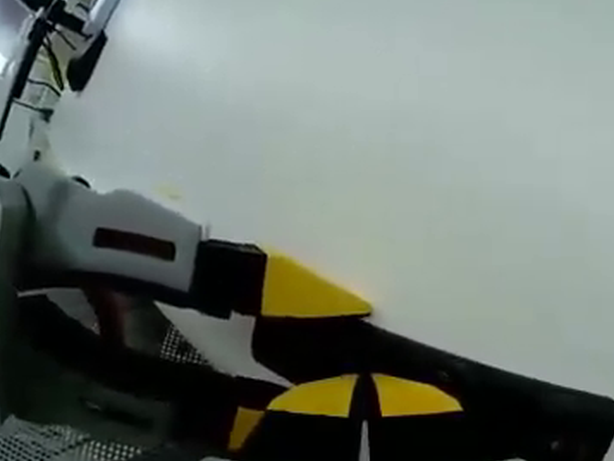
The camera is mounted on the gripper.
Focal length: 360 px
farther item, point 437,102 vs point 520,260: point 437,102
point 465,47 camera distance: 4.9 in
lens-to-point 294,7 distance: 7.6 in
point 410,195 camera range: 5.0 in
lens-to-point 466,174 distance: 4.6 in
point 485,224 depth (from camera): 4.3 in
